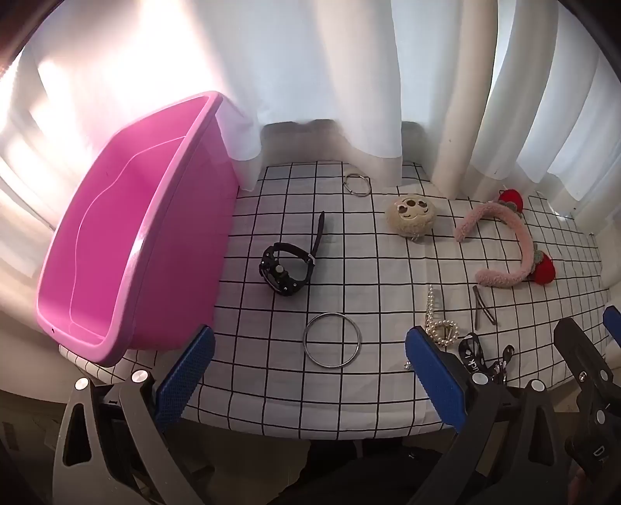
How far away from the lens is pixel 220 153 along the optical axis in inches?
12.48

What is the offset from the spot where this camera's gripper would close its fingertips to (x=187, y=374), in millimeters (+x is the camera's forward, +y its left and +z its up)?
(-53, 49, -10)

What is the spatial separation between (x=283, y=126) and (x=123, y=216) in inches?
13.20

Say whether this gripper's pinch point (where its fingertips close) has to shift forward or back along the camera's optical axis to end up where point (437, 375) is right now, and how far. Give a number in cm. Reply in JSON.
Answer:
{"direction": "back", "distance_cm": 5.6}

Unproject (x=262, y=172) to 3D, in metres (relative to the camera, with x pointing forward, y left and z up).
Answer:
(0.427, 0.091, 0.168)

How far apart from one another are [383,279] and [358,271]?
3.6 centimetres

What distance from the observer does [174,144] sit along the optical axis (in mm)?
329

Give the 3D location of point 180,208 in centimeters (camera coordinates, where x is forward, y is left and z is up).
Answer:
(21.7, 13.5, 5.4)

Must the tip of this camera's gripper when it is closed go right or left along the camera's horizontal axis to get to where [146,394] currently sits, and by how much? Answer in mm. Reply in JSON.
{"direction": "left", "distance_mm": 56}

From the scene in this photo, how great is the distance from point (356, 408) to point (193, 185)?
12.91 inches

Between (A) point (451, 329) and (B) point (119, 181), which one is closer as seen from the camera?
(A) point (451, 329)

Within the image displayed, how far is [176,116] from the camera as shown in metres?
0.284

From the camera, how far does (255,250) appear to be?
14.04 inches

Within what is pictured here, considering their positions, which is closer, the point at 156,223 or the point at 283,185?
the point at 156,223

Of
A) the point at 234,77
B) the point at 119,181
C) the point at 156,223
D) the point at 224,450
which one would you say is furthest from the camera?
the point at 224,450

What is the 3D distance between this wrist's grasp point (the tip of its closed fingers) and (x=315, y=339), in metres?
0.176

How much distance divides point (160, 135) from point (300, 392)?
45.6 centimetres

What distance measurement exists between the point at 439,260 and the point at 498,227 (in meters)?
0.161

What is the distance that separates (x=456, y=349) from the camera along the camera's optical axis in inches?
10.35

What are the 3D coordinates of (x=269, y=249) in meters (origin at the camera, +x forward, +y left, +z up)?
(0.300, 0.052, 0.013)

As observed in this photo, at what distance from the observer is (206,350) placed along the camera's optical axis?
0.097 meters

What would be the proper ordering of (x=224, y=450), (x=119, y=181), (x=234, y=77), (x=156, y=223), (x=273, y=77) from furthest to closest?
(x=224, y=450), (x=119, y=181), (x=273, y=77), (x=234, y=77), (x=156, y=223)

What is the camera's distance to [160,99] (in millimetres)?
284

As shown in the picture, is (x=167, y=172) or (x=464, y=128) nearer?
(x=167, y=172)

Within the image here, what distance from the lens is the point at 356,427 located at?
238 mm

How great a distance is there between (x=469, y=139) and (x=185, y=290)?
406 mm

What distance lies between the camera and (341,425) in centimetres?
24.1
